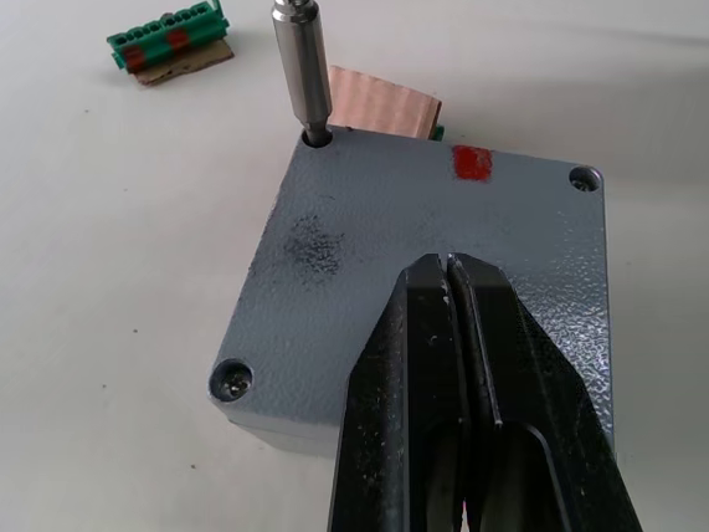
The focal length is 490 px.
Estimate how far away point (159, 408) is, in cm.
14.4
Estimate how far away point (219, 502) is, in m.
0.133
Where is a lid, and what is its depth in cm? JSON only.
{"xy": [422, 246], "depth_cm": 10.6}
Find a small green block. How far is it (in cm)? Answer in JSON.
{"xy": [169, 37], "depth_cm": 20.4}
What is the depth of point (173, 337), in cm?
15.5
